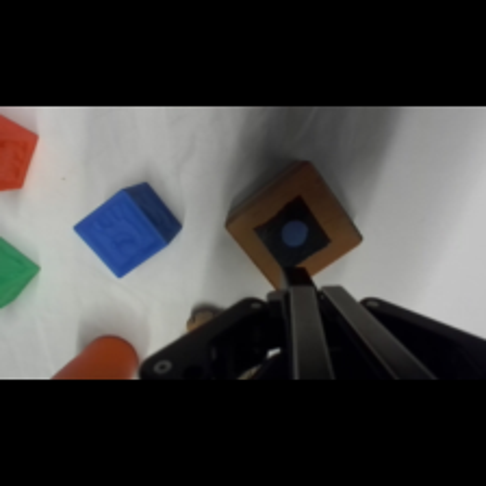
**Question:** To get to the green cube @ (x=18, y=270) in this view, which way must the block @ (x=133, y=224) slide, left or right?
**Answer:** left

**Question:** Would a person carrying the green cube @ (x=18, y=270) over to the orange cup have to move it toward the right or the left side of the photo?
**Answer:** right

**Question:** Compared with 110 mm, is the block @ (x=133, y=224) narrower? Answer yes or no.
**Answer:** yes

